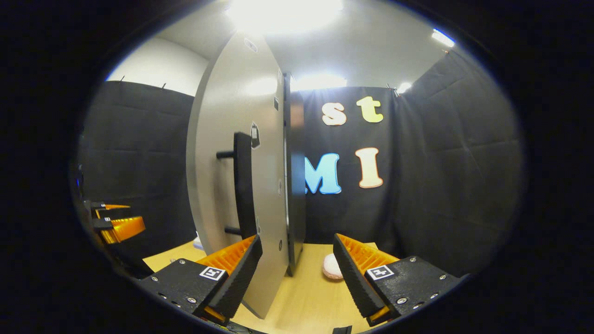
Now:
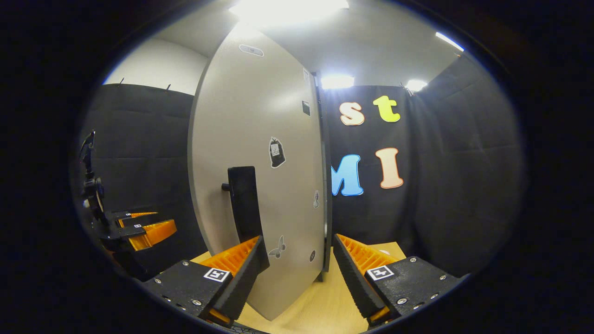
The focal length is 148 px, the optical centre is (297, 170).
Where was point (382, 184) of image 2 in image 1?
[361, 184]
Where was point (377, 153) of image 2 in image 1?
[357, 152]
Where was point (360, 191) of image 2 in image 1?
[338, 189]
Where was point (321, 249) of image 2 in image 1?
[285, 242]
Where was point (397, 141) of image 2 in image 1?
[378, 141]
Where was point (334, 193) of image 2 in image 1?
[312, 190]
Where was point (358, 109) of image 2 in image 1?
[341, 110]
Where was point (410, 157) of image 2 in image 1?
[392, 156]
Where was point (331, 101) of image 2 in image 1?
[314, 102]
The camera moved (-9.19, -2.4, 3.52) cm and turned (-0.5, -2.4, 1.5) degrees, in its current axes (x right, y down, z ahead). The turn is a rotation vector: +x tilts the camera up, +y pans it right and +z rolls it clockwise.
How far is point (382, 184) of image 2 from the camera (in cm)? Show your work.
Same point in image 1: (361, 184)
Lens distortion: too large to triangulate
Estimated depth ≈ 79.2 cm
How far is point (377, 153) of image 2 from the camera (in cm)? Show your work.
Same point in image 1: (357, 152)
Lens distortion: too large to triangulate
Estimated depth ≈ 83.8 cm
